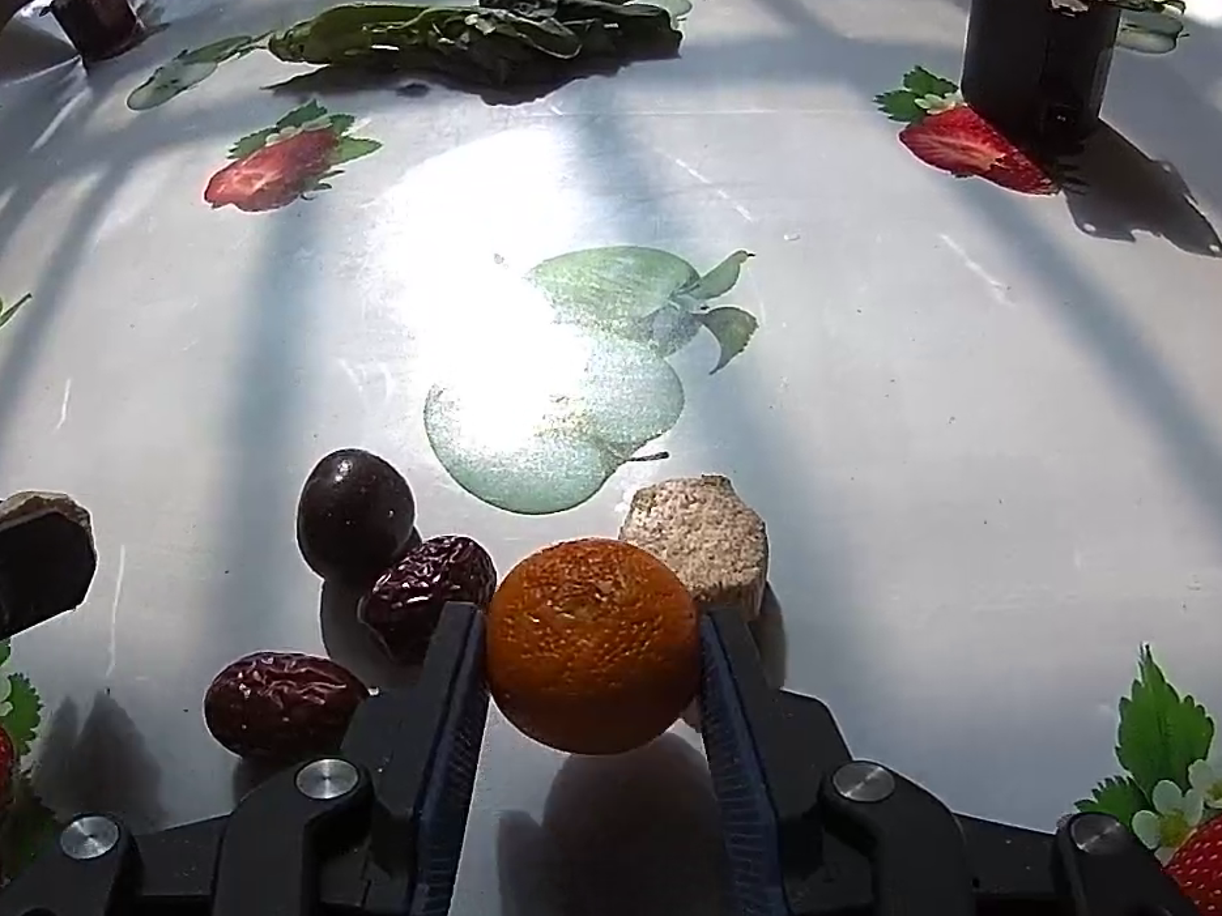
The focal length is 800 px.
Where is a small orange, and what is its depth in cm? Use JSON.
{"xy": [592, 626], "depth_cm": 10.4}
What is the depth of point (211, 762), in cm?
13.5
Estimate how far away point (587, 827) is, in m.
0.12
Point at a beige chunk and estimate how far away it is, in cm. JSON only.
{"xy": [694, 527], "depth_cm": 14.1}
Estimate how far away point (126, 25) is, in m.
0.50
